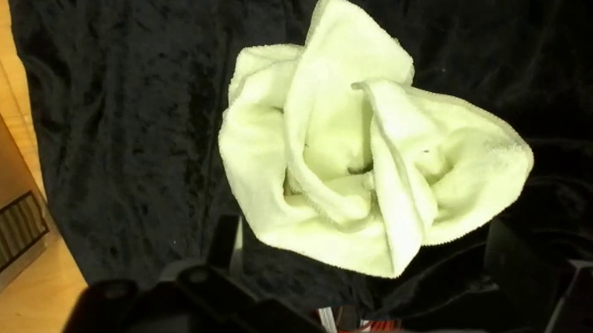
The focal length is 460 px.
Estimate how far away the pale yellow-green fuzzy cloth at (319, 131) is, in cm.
31.7
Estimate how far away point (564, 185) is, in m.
0.344
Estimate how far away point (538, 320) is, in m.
0.130
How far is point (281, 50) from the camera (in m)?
0.325
